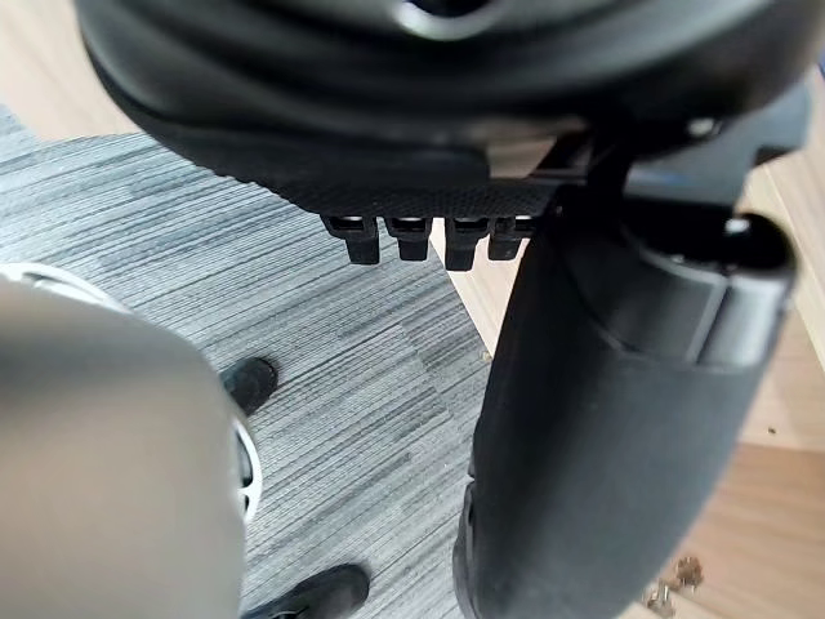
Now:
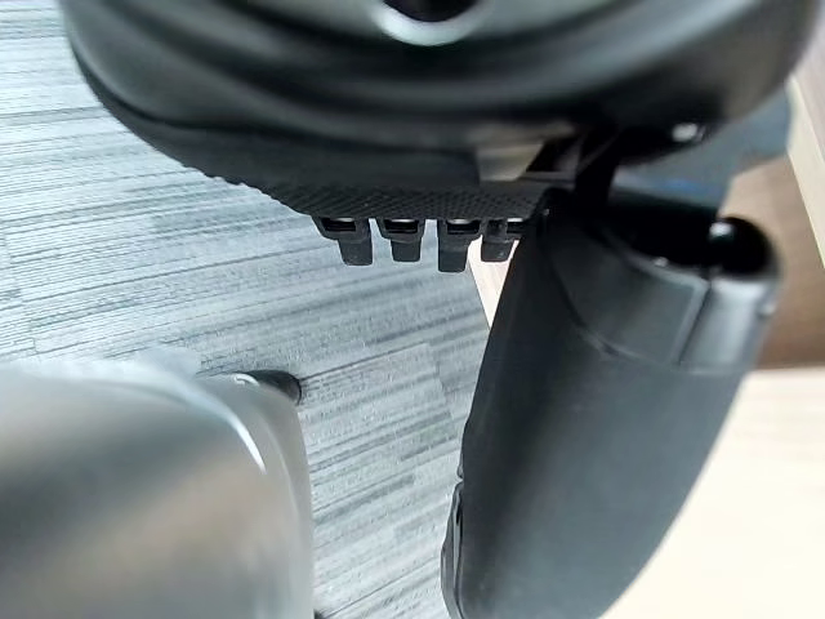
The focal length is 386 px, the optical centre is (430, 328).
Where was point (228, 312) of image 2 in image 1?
[195, 335]
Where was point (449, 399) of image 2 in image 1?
[431, 374]
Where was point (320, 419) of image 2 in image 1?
[308, 419]
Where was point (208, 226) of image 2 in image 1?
[154, 253]
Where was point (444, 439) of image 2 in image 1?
[433, 413]
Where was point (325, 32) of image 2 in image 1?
on the gripper
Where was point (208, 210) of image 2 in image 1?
[150, 237]
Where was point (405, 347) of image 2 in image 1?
[378, 333]
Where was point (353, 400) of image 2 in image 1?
[337, 394]
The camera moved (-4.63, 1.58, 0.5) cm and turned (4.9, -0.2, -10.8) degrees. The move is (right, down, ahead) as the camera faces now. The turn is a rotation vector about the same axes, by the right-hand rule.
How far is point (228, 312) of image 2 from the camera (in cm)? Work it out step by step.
In image 1: (195, 335)
Lens distortion: small
Without the rotation = (195, 335) rotated by (-4.9, 0.2, 10.8) degrees = (197, 324)
Disparity in x = 197 - 228 = -31 px
Pixels from centre = 197 - 430 = -233 px
Depth = (focal length * move right - pixels from centre * move ahead) / disparity = (386 * (-4.63) - (-233) * 0.5) / (-31) = (-1787.18 - (-116.5)) / (-31) = -1670.68 / (-31) = 53.9 cm
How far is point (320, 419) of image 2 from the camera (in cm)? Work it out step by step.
In image 1: (308, 419)
Lens distortion: small
Without the rotation = (308, 419) rotated by (-4.9, 0.2, 10.8) degrees = (289, 429)
Disparity in x = 289 - 320 = -31 px
Pixels from centre = 289 - 430 = -141 px
Depth = (focal length * move right - pixels from centre * move ahead) / disparity = (386 * (-4.63) - (-141) * 0.5) / (-31) = (-1787.18 - (-70.5)) / (-31) = -1716.68 / (-31) = 55.4 cm
